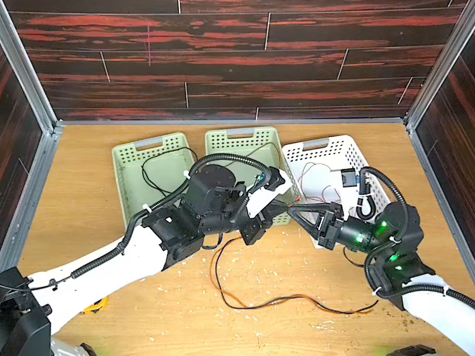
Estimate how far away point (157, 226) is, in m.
0.57
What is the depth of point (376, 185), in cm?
97.7
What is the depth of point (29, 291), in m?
0.44
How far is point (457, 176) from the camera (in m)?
1.04
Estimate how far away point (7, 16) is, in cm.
96.9
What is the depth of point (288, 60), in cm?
105.4
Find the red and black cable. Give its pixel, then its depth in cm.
(268, 142), 111.8 cm
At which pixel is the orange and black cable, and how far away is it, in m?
(369, 307), 0.857 m
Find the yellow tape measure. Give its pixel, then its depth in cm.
(99, 304), 84.9 cm
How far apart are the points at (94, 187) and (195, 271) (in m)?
0.38
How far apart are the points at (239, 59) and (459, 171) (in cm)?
66.9
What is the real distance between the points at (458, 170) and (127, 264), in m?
0.94
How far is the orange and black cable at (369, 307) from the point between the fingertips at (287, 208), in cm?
33.6
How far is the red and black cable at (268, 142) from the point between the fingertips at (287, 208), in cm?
39.9
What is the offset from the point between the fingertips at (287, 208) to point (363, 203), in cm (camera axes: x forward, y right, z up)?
-4.6, 13.0, 1.6
